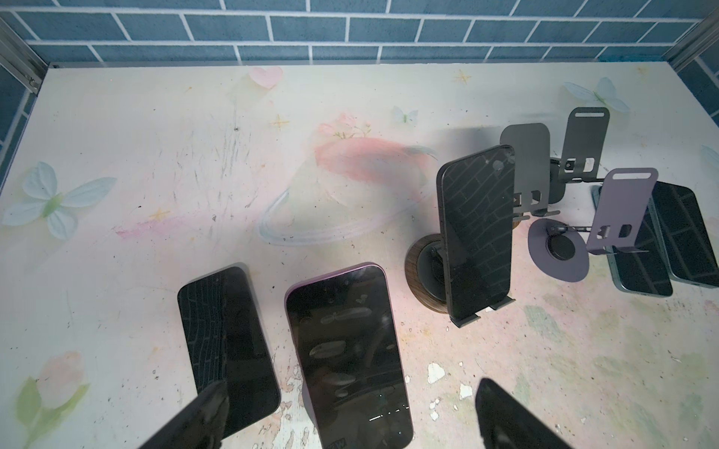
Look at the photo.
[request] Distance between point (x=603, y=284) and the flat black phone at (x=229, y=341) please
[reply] approximately 18.2 in
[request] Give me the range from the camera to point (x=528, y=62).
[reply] approximately 20.2 in
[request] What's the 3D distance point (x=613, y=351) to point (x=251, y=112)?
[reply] approximately 22.0 in
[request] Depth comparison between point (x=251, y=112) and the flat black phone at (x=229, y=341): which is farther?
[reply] point (x=251, y=112)
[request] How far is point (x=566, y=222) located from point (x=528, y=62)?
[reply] approximately 14.1 in
